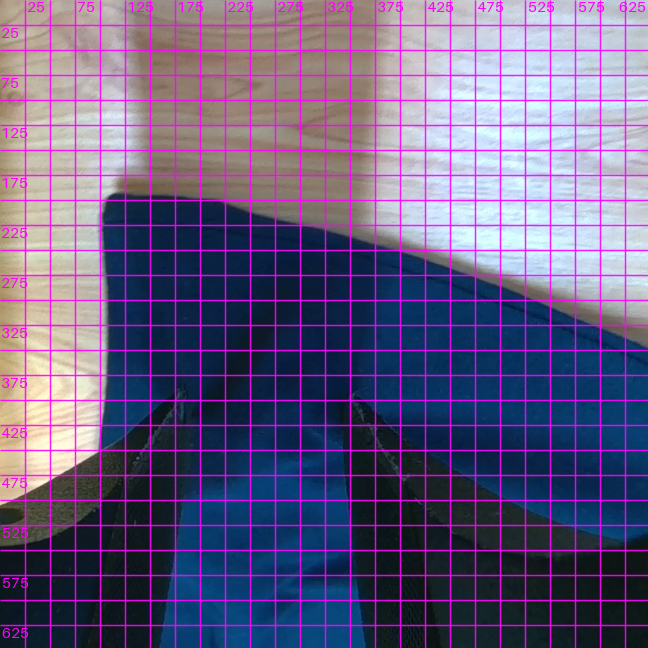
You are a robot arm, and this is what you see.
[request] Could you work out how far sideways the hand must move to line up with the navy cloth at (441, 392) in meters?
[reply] It comes to 0.043 meters right.
